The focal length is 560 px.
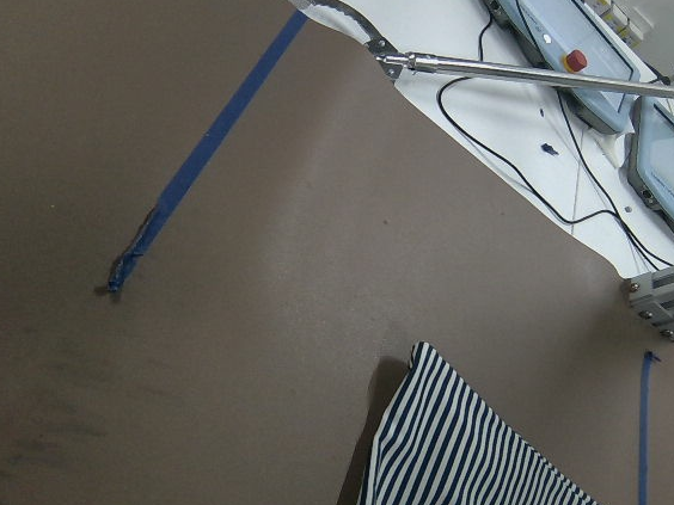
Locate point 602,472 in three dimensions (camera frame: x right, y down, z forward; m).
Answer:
(0.191, 0.158, 0.394)

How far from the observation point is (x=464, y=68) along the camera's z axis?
2.034 feet

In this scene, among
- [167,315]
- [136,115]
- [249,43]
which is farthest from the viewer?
[249,43]

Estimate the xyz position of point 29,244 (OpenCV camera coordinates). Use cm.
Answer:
(-13.7, -0.4, 25.2)

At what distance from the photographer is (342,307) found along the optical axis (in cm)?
32.9

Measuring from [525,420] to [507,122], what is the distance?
1.420ft

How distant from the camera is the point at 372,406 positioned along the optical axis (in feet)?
1.038

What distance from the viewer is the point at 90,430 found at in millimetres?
238

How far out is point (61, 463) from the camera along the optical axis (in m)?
0.228

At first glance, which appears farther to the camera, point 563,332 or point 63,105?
point 563,332

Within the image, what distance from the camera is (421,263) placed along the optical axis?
1.233 feet

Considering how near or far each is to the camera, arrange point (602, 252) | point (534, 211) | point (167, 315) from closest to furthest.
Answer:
point (167, 315) → point (534, 211) → point (602, 252)

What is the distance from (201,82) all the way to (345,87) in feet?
0.362

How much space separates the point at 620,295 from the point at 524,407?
0.587ft

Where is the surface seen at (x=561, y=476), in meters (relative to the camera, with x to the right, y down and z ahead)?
(0.147, 0.147, 0.361)

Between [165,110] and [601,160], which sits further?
[601,160]

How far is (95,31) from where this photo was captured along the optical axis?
0.309m

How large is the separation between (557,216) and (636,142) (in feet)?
0.870

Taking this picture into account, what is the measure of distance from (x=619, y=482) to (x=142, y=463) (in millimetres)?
337

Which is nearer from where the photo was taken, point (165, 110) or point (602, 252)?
point (165, 110)

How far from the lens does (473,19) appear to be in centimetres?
74.1

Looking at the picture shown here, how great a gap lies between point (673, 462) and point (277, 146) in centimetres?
39.9

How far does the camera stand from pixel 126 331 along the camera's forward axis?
26.0 cm
